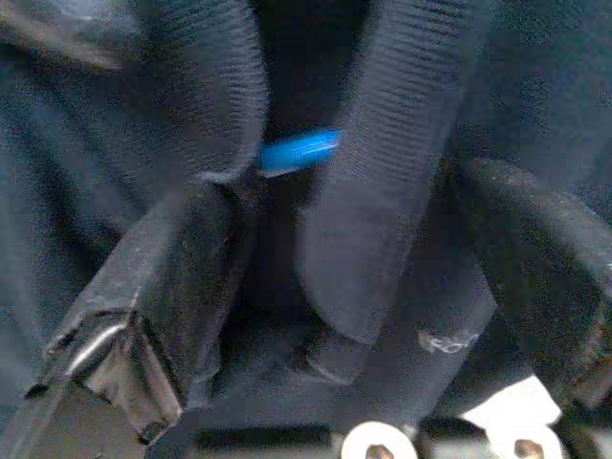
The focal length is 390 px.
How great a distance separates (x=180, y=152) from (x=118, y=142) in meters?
0.016

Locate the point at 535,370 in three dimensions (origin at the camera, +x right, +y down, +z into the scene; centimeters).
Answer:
(4.3, 2.8, 7.2)

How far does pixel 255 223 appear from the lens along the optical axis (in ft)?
0.349

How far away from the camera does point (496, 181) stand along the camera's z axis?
3.17 inches

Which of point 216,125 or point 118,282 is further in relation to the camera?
point 216,125

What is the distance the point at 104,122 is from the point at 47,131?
0.043ft

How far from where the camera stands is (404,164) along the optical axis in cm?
8.8

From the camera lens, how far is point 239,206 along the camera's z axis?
3.88 inches

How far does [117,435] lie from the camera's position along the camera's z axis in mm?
62

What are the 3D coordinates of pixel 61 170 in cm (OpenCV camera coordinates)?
(-5.6, -1.2, 9.0)

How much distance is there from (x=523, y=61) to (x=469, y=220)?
37 millimetres

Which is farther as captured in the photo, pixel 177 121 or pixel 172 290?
pixel 177 121

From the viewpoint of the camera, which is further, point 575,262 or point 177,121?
point 177,121

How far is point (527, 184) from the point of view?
77 mm

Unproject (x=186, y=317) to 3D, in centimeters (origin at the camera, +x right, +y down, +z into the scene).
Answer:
(-2.1, 1.7, 6.9)

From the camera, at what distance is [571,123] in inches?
3.54

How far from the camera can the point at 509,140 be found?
9.4 cm

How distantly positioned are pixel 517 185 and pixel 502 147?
0.021 meters

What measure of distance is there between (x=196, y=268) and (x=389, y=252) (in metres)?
0.050

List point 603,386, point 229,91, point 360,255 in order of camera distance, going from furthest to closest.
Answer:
point 360,255 > point 229,91 > point 603,386

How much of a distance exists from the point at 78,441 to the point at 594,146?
121mm

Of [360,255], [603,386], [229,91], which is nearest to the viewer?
[603,386]

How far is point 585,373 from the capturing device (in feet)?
0.198
